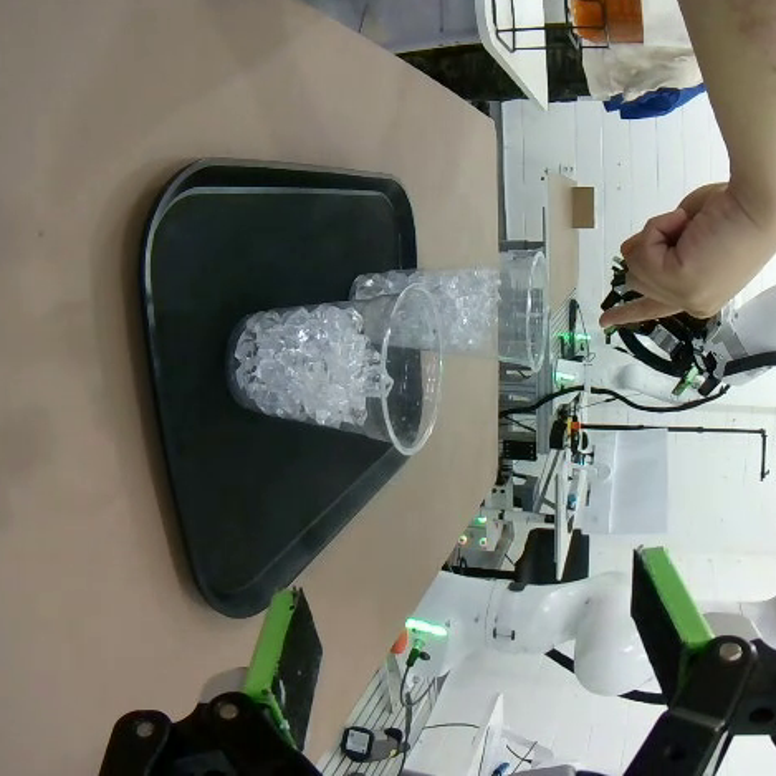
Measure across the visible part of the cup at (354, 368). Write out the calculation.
Real span ~ 12.7 cm
Edge pixels: (227, 368), (440, 368)
Span in pixels = 440 - 227 = 213 px
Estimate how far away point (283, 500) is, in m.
0.389
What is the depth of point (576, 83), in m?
1.999
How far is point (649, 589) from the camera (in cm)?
13.2
